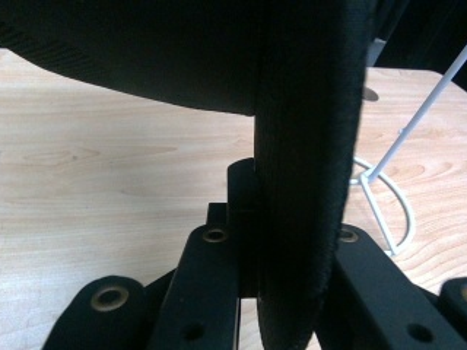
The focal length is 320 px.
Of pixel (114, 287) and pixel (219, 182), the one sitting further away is pixel (219, 182).
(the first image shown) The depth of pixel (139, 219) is 25 cm.
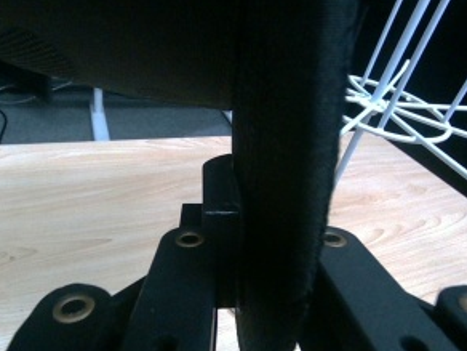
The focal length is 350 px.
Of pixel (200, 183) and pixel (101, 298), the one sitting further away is pixel (200, 183).
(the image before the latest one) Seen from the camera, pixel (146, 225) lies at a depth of 25 cm.
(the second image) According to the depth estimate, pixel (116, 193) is 41 cm from the camera.
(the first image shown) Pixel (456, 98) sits 57 cm from the camera.
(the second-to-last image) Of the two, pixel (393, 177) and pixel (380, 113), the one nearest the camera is pixel (393, 177).
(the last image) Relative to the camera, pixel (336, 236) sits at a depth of 8 cm.
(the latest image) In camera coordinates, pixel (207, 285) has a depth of 6 cm.
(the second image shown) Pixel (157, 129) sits 158 cm from the camera.
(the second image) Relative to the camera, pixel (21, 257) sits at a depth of 31 cm.
